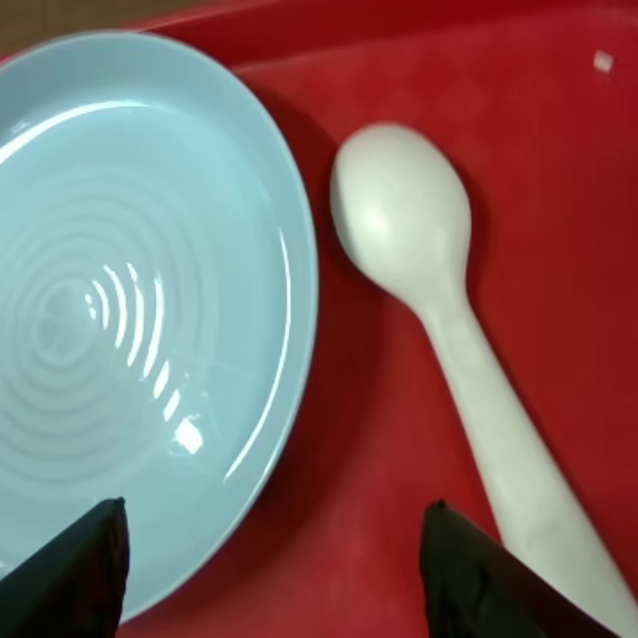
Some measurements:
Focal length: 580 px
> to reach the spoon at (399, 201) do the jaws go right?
yes
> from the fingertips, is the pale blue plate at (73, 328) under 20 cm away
yes
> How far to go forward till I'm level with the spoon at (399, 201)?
7.7 cm
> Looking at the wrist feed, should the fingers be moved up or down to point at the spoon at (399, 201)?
up
